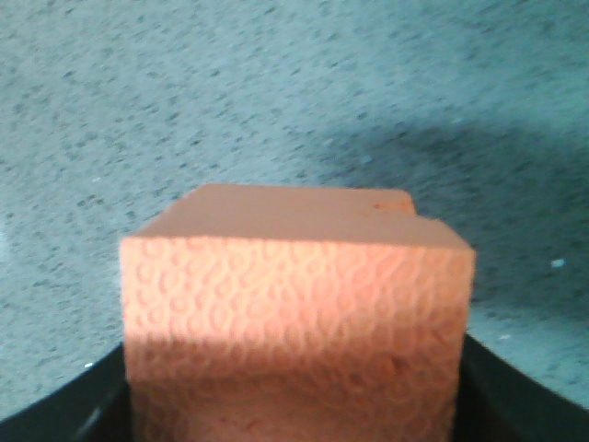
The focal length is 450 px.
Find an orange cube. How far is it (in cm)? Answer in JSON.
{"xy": [293, 313], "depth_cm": 7.4}
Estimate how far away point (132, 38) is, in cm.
21.7
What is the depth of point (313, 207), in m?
0.10
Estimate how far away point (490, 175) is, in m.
0.19
